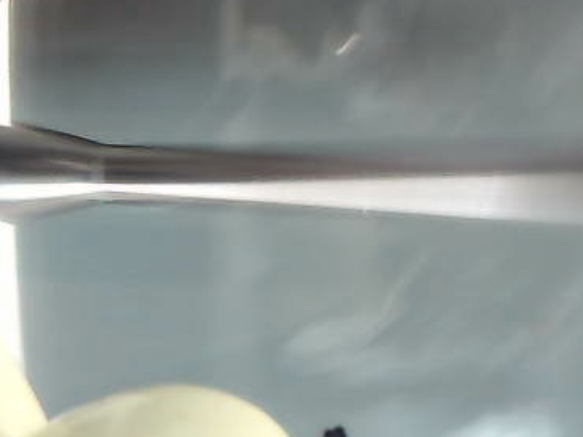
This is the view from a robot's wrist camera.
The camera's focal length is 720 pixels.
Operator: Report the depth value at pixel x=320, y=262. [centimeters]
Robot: Roughly 35.9 centimeters.
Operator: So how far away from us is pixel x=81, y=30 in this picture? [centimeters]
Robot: Roughly 36.2 centimeters.
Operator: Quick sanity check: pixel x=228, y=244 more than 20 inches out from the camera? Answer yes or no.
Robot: No
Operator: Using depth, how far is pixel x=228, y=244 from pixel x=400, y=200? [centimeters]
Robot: Roughly 11.8 centimeters in a straight line.
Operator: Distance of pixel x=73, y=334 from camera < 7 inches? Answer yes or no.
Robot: No
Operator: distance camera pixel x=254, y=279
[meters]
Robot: Somewhere near 0.366 meters.
